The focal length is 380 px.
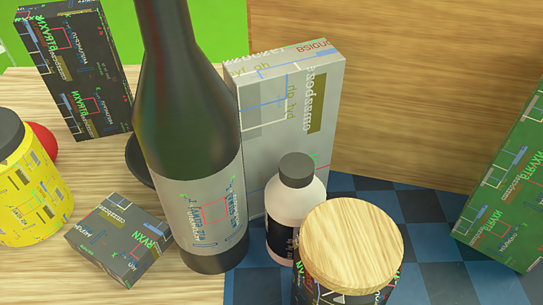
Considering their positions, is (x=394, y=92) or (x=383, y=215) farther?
(x=394, y=92)

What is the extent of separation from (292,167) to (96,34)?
0.280 metres

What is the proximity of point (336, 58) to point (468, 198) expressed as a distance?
256mm

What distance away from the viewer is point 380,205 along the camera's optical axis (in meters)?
0.444

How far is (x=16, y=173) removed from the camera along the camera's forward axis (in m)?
0.353

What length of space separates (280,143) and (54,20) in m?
0.275

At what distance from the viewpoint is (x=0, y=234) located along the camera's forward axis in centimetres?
38.9

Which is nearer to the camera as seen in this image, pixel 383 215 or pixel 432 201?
pixel 383 215

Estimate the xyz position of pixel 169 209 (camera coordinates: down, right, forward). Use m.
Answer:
(0.047, -0.084, 0.317)

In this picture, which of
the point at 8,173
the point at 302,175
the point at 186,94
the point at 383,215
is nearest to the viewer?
the point at 186,94

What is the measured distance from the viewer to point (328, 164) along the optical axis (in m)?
0.417

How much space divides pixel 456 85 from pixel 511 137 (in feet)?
0.240

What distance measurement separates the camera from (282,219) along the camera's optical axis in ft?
1.099

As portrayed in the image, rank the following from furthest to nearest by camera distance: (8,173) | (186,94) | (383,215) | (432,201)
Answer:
(432,201) > (8,173) > (383,215) > (186,94)

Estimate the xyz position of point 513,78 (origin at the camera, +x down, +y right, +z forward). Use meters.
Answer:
(-0.065, 0.213, 0.338)

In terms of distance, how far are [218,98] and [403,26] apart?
18.1cm

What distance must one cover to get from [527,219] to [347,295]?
20.2cm

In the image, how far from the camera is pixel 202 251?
35.2cm

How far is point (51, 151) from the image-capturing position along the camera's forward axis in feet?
1.533

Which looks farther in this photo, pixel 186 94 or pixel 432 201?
pixel 432 201

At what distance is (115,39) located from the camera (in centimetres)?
226.0

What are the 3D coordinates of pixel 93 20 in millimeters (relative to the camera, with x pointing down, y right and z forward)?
(-144, -194, 417)

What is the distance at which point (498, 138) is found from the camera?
38.6 cm
